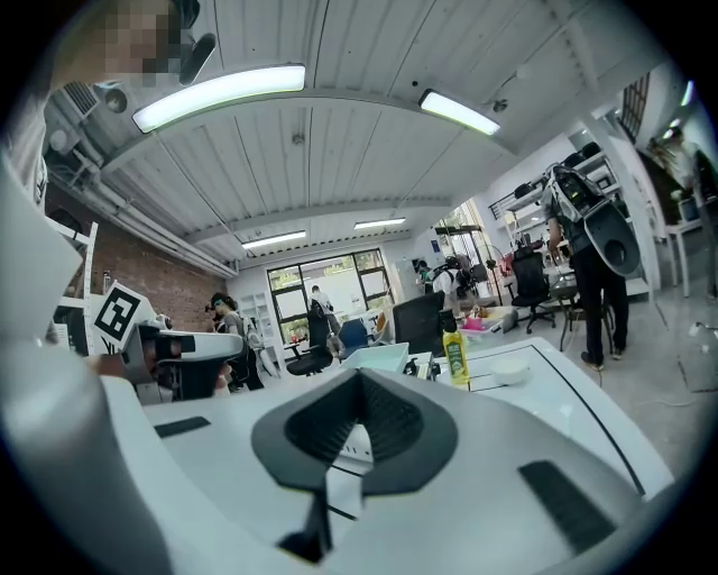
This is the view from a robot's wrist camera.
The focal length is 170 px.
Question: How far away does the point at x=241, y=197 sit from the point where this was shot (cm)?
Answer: about 195.7 centimeters

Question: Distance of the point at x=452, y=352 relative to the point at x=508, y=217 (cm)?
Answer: about 693.5 centimeters

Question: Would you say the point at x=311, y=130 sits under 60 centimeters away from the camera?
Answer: nope

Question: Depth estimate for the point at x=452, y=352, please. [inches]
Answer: about 14.8 inches

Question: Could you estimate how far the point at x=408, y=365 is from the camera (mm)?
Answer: about 399 millimeters

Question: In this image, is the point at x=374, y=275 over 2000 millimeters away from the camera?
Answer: yep

